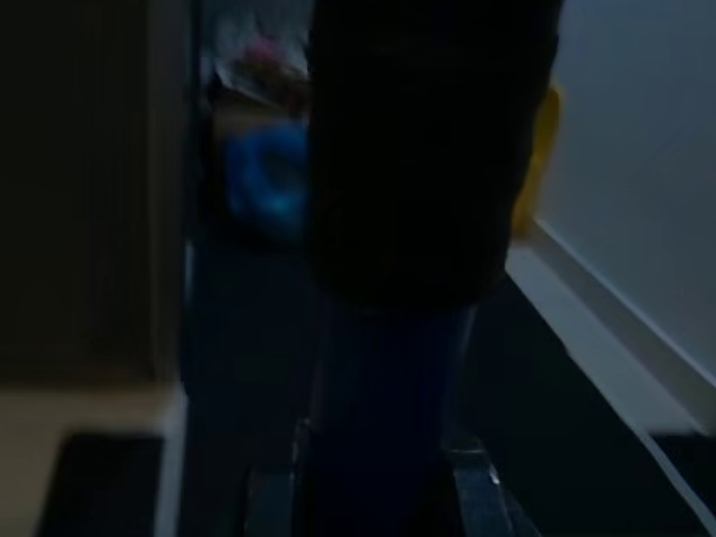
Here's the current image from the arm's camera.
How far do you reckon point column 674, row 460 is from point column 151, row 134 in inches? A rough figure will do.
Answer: 45 in.
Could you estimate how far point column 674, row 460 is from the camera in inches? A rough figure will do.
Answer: 54 in.
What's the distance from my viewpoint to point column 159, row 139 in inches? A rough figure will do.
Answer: 43 in.
